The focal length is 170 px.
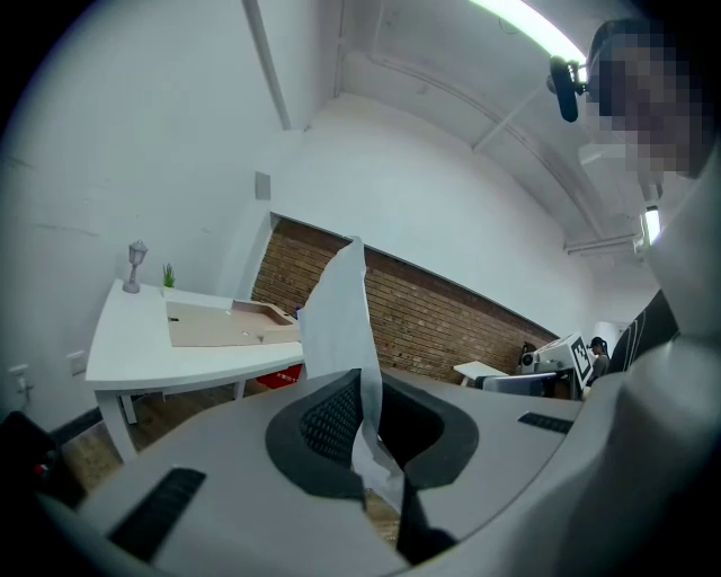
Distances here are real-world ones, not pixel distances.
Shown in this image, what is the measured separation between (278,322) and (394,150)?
1.66 metres

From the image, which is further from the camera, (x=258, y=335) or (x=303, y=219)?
(x=303, y=219)

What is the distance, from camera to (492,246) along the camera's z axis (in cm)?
140.9

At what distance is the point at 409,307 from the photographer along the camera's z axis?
147.1cm

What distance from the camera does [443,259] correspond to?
135.3cm

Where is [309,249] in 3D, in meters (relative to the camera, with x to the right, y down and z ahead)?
(-0.447, -0.320, 1.378)

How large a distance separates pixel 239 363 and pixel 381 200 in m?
1.38

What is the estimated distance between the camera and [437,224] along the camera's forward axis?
1.34 m

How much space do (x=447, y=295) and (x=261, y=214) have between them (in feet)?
5.74

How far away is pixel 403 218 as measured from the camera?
1308mm

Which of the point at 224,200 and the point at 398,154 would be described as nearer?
the point at 224,200

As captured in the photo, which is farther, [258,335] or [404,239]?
[404,239]

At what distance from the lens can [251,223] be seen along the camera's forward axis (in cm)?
114.2

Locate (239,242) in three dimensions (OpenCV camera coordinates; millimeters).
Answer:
(-953, -347, 1130)

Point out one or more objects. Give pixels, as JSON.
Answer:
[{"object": "tabletop", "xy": [123, 337]}]

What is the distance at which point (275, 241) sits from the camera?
4.409ft

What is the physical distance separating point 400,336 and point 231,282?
1476mm

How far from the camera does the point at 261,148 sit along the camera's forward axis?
2.989 ft
